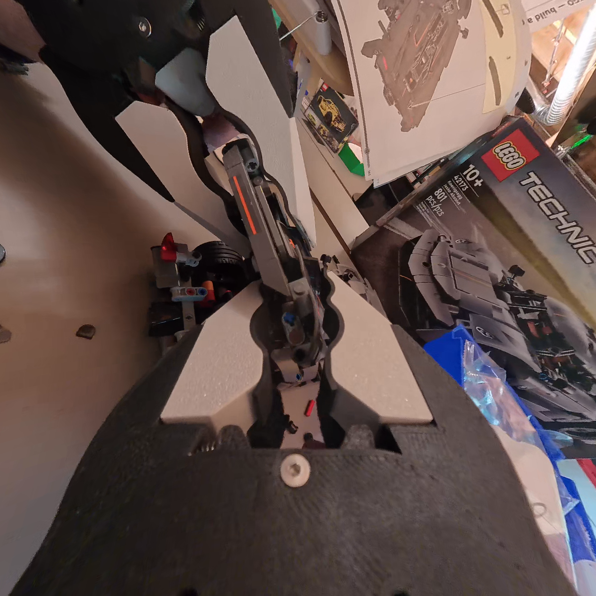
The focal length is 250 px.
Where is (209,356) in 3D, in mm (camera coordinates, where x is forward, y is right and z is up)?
(79, -28, -19)

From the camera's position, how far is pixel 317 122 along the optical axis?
1918 mm

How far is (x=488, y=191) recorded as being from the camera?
1.012 feet

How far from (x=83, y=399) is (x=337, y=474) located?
0.519ft

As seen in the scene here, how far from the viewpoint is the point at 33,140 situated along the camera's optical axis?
0.19 metres

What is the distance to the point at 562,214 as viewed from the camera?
27.3 centimetres

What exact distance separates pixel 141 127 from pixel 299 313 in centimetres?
11.4

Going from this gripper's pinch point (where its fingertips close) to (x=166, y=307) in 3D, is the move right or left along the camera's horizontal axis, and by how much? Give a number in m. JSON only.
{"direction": "left", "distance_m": 0.087}

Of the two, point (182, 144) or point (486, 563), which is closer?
point (486, 563)

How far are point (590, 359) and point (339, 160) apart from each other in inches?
81.10

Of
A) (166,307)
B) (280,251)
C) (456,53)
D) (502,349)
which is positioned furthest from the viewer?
(502,349)

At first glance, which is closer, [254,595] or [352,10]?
[254,595]

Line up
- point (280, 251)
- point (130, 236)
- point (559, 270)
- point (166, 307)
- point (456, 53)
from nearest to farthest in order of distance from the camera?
point (280, 251), point (166, 307), point (130, 236), point (456, 53), point (559, 270)

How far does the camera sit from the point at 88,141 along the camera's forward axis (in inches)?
8.73

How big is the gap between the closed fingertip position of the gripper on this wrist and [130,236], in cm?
15.0

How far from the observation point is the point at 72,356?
14.6 cm

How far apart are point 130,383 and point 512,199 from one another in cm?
42.2

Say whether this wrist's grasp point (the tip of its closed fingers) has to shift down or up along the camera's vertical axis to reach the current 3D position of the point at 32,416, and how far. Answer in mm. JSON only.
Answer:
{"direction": "down", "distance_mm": 74}

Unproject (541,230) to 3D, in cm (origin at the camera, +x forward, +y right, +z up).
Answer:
(28.6, 27.8, 7.7)

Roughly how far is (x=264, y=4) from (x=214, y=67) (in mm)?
30

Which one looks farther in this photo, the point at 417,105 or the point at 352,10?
the point at 417,105

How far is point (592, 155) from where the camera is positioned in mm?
4841

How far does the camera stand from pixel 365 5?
22.4 cm

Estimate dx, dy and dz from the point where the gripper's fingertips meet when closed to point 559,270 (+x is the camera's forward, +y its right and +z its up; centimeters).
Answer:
(12.9, 29.4, 1.6)

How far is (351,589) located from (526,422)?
260 millimetres

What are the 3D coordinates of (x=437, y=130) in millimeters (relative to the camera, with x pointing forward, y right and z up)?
(273, 152, 182)

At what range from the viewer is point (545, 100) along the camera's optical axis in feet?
15.01
